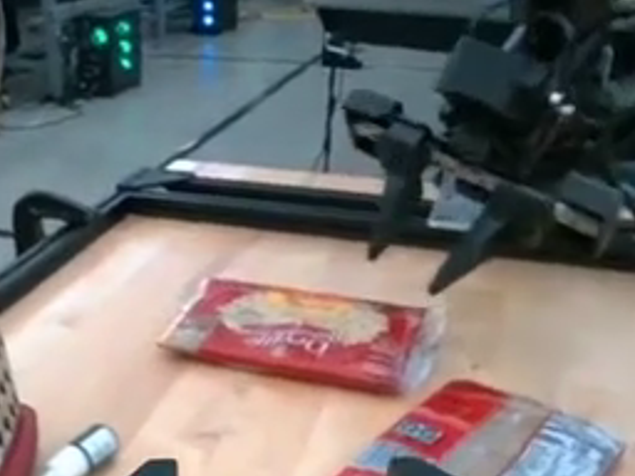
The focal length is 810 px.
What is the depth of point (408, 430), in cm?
43.5
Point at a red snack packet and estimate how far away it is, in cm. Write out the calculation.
Position in the image: (306, 335)
Edge pixels: (178, 318), (433, 354)
Apparent span = √((433 - 178)² + (354 - 318)²) = 258 px
Physical span ≈ 17.3 cm
Depth = focal length × physical span / apparent span = 810 × 17.3 / 258 = 54.3 cm
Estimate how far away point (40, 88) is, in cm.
508.3
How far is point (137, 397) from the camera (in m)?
0.493
